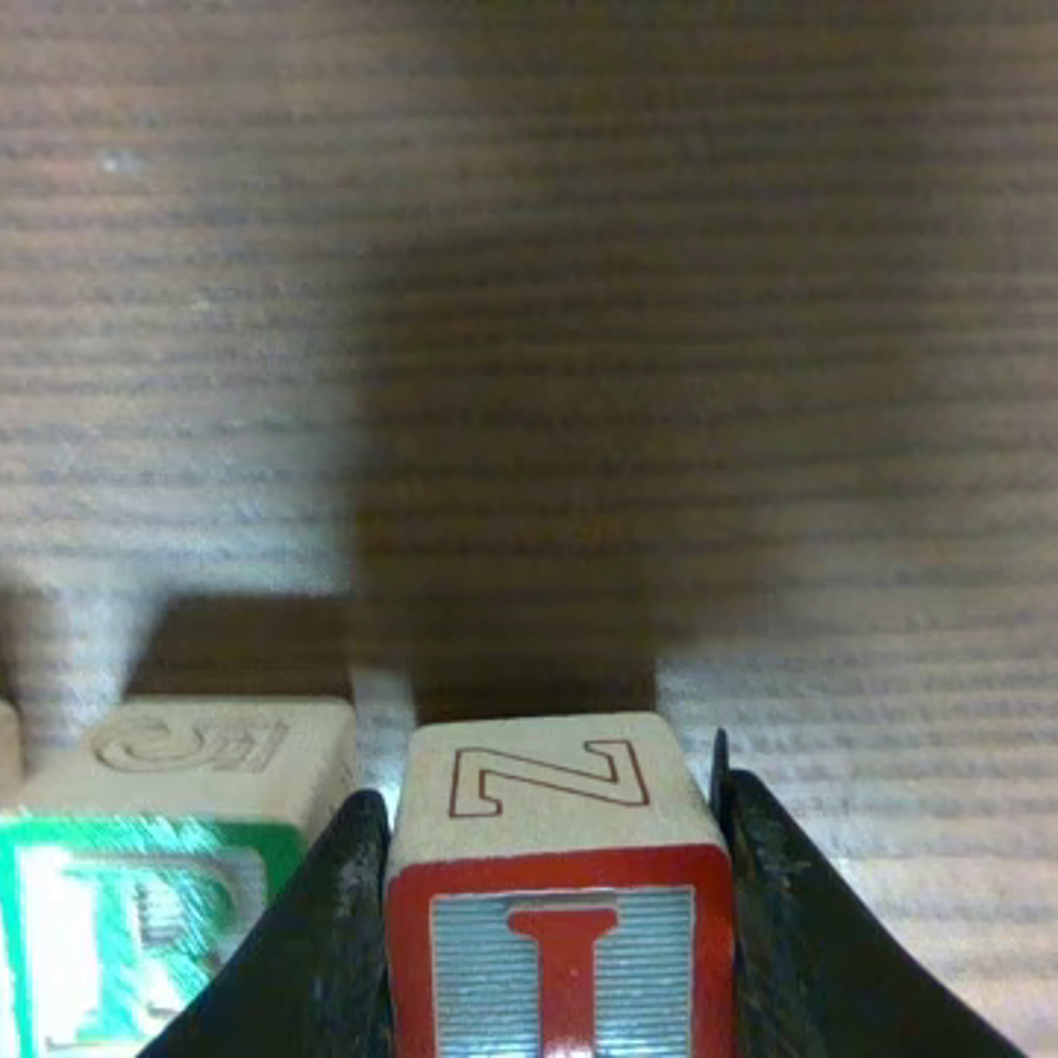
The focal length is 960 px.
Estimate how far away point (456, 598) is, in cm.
11.5
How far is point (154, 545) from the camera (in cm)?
11.3
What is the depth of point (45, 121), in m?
0.10
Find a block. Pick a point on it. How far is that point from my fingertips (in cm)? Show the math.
Where the fingertips would meet: at (532, 875), depth ≈ 9.5 cm
Block: at (559, 871), depth ≈ 8.1 cm
Forward = object depth - fingertip depth = 8.1 - 9.5 = -1.4 cm
Right of the fingertips ≈ 0.2 cm
Down from the fingertips ≈ -0.5 cm
Total distance = √(forward² + right² + down²) = √((-1.4)² + 0.2² + (-0.5)²) = 1.5 cm
